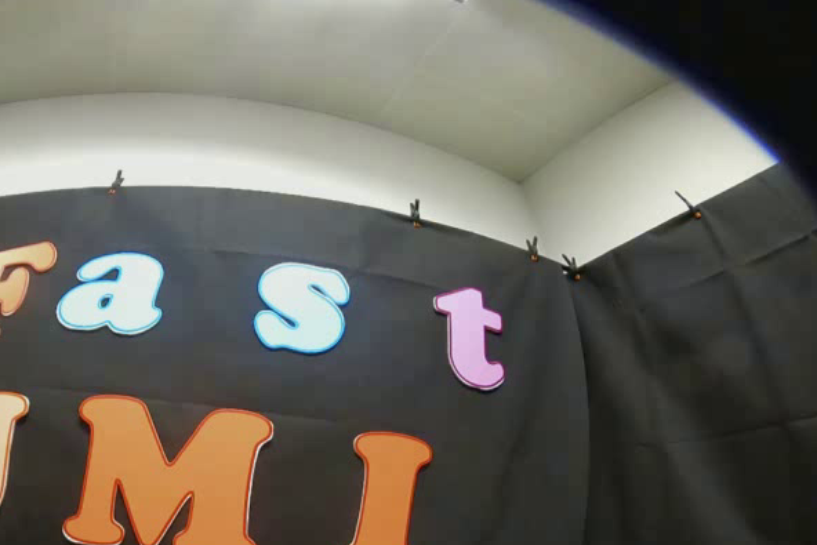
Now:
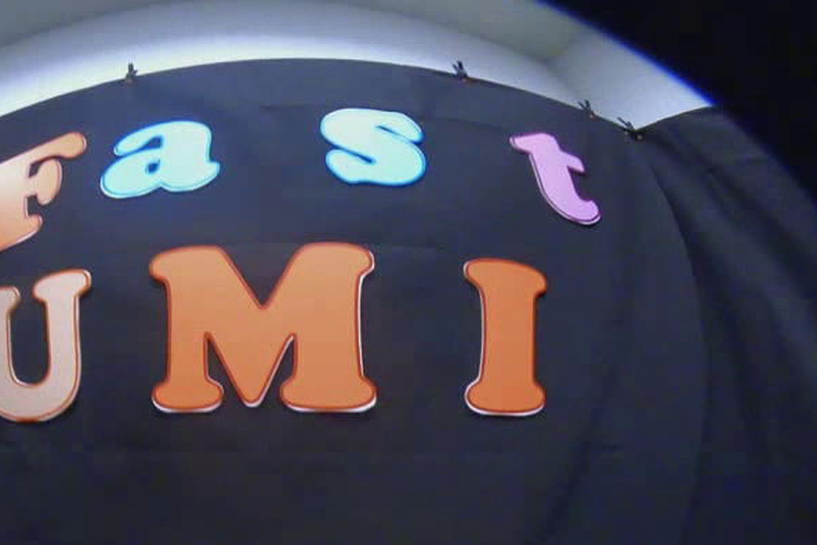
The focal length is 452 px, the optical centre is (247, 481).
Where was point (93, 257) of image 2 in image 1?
[35, 384]
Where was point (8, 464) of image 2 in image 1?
out of view
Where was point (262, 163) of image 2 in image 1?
[200, 315]
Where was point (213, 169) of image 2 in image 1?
[155, 315]
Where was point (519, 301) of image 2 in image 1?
[402, 473]
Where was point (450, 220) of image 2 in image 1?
[352, 390]
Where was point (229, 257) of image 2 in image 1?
[149, 411]
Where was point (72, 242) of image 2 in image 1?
[20, 363]
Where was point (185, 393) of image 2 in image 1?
[91, 529]
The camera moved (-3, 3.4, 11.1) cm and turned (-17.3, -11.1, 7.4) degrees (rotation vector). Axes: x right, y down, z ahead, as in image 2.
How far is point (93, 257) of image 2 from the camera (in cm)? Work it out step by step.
Same point in image 1: (35, 384)
Lens distortion: too large to triangulate
Depth by eye ≈ 69.0 cm
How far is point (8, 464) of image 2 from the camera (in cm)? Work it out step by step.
Same point in image 1: out of view, so can't triangulate
Depth by eye ≈ 83.4 cm
